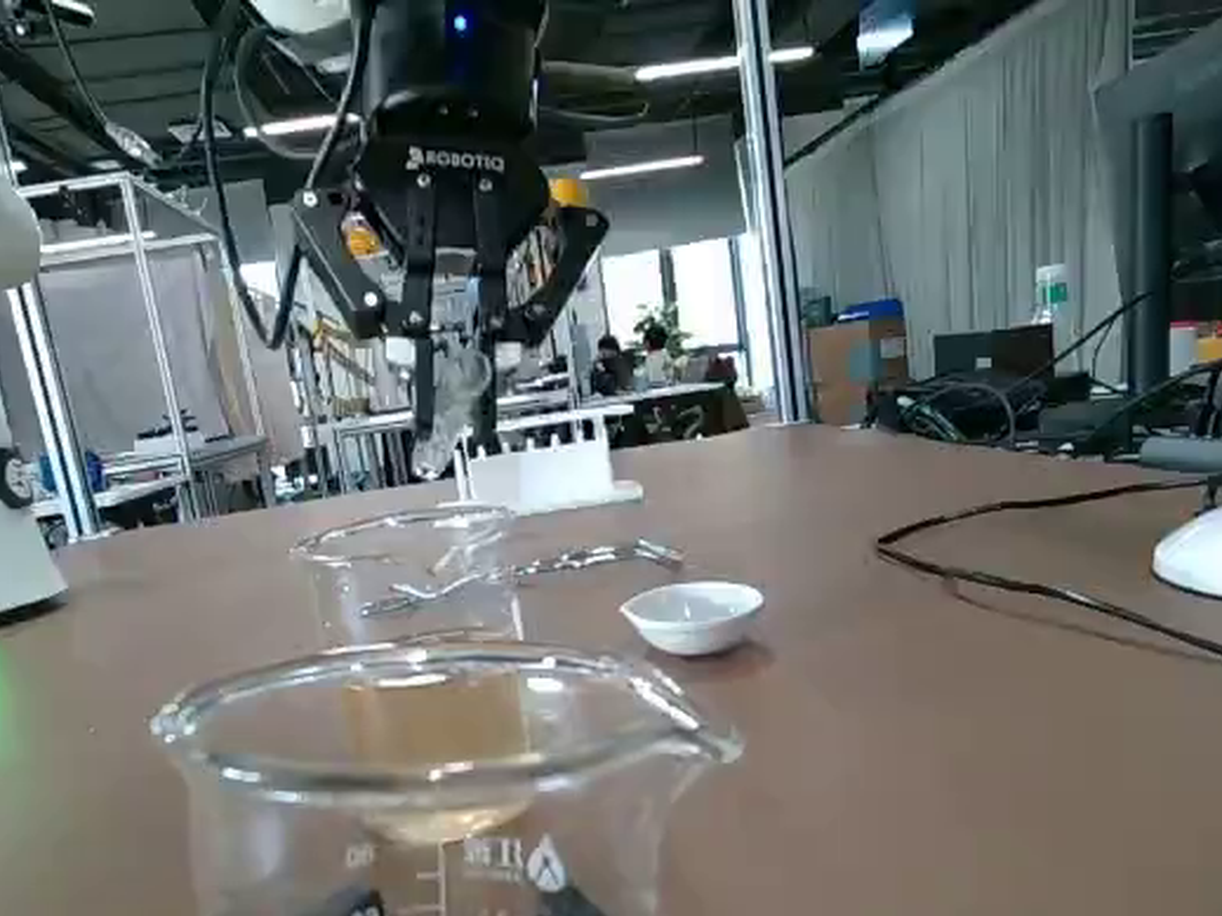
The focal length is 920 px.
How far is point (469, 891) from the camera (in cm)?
11.8
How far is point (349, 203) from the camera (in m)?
0.36
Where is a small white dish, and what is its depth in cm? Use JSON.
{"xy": [700, 618], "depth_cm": 44.9}
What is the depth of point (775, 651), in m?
0.43
